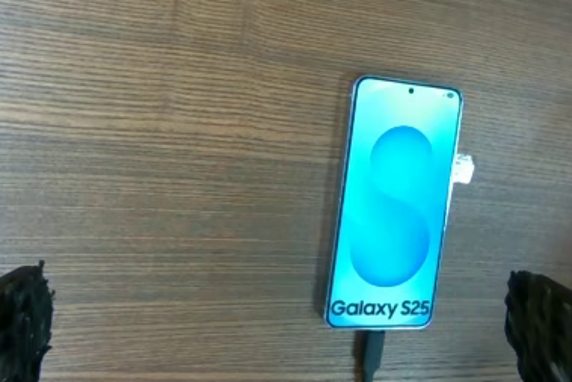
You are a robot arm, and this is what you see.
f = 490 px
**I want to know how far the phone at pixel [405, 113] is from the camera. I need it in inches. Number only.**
11.1

